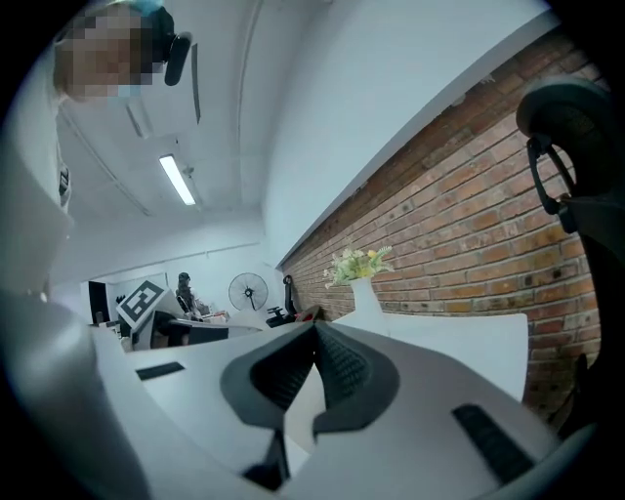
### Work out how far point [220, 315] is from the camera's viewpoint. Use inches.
Around 90.2 in.

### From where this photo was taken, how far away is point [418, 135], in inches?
Around 17.7 in.

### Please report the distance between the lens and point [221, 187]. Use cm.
I'd say 263.9 cm.

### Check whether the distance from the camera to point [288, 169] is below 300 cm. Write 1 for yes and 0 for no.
1

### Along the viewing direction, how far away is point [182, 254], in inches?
That's 103.1 in.

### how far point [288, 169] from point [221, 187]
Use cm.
Approximately 211.7 cm.

